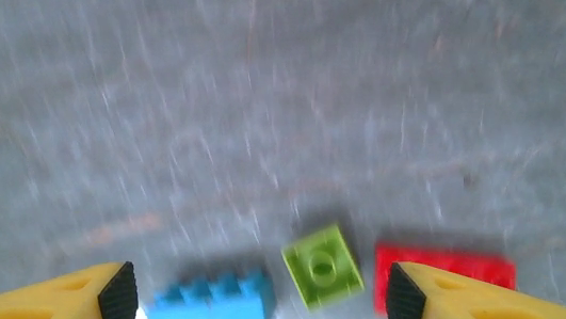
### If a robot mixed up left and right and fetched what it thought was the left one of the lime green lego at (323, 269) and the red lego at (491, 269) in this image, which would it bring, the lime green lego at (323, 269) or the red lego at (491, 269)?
The red lego.

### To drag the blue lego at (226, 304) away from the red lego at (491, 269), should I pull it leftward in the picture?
Yes.

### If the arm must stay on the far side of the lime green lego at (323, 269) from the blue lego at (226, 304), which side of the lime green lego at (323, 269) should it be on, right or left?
Right.

